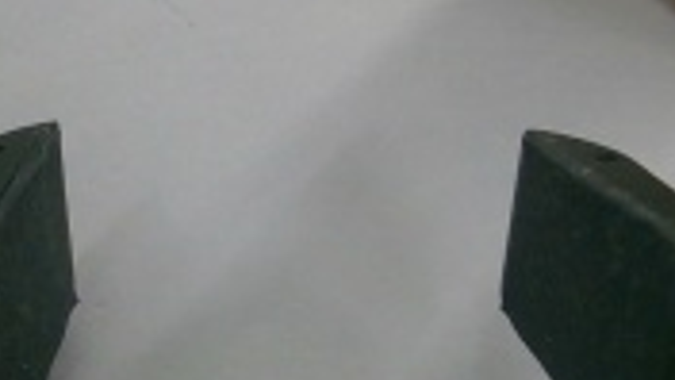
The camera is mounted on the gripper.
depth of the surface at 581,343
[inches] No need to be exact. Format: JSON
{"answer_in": 4}

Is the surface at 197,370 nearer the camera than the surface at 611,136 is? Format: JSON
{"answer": true}

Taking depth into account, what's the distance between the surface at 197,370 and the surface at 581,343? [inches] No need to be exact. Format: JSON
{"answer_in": 2}

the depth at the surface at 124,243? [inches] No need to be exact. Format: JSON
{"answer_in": 5}

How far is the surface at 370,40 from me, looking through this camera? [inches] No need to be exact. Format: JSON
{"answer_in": 6}

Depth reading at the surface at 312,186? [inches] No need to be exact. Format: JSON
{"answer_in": 5}

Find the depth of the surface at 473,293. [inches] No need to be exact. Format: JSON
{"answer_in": 5}

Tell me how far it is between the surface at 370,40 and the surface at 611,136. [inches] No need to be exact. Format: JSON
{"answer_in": 2}

